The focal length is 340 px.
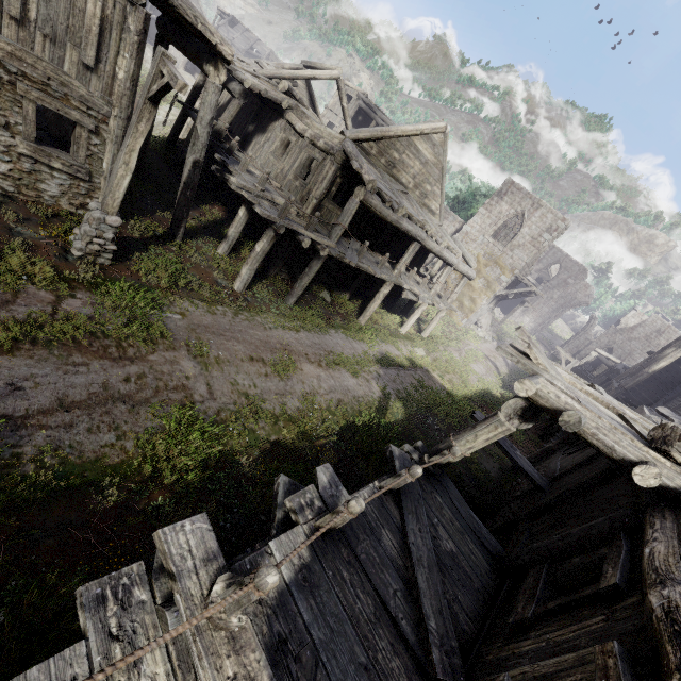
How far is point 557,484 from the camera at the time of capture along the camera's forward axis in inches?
352

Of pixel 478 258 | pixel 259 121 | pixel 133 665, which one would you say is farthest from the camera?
pixel 478 258

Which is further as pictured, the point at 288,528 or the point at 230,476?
the point at 230,476

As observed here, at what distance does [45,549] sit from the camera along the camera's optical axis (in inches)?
164

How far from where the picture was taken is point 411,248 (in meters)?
15.5

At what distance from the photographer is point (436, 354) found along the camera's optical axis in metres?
20.6

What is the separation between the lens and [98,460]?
513cm

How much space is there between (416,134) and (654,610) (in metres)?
15.8

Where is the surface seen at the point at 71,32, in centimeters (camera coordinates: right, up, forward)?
(-563, 646, 714)

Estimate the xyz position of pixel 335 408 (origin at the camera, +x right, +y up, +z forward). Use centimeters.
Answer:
(-14, -198, 997)

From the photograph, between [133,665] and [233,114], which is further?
[233,114]

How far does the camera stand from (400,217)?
13820 mm

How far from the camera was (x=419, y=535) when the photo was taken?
17.0ft

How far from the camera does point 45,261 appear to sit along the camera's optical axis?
708cm

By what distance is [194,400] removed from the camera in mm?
6938

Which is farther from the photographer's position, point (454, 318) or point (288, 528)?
point (454, 318)

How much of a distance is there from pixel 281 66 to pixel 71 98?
19000mm

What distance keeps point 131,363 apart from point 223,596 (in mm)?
5077

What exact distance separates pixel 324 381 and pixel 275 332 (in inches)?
87.4

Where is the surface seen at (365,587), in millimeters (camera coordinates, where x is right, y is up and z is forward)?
(304, -3006, 4137)

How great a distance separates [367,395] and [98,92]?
10.7m

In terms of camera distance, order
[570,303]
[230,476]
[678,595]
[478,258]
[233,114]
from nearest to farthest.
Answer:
[678,595], [230,476], [233,114], [478,258], [570,303]

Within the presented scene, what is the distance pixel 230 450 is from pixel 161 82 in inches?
280
